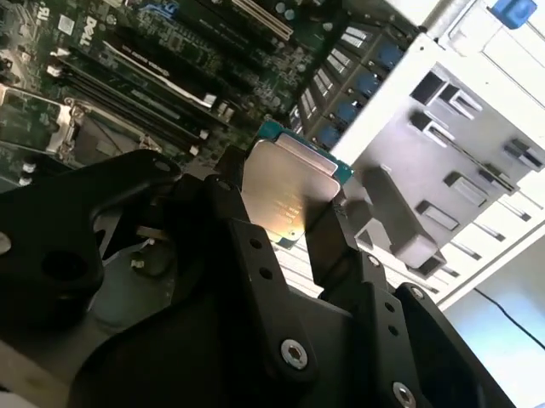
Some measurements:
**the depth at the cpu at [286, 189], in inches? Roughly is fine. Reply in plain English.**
The distance from the camera to the cpu at [286, 189] is 6 inches.

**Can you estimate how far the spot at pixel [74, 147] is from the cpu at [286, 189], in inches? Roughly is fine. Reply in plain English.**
The distance separating the cpu at [286, 189] and the spot at pixel [74, 147] is roughly 12 inches.

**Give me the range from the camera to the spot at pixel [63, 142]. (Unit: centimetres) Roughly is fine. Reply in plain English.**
The estimated depth of the spot at pixel [63, 142] from the camera is 35 centimetres.

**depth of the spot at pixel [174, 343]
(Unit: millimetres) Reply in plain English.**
The spot at pixel [174, 343] lies at roughly 63 millimetres from the camera.

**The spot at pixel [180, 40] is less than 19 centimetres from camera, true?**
no

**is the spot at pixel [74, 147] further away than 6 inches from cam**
yes

